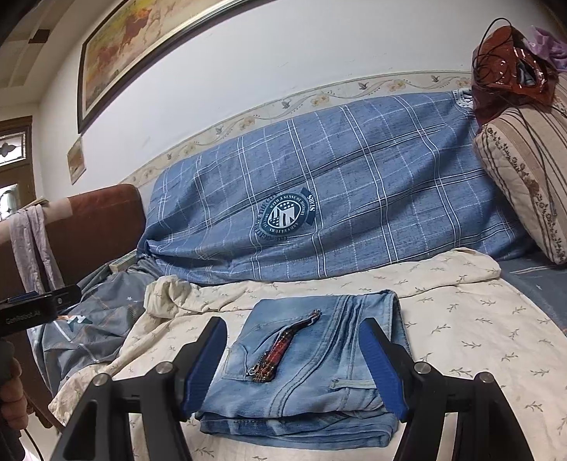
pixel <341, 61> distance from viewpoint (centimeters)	73
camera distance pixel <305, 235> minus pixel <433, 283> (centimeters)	21
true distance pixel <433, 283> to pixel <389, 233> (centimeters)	17
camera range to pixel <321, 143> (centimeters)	57
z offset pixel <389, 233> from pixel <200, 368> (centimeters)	40
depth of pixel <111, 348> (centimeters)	38
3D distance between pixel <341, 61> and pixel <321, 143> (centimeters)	48
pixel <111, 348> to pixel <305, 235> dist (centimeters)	53
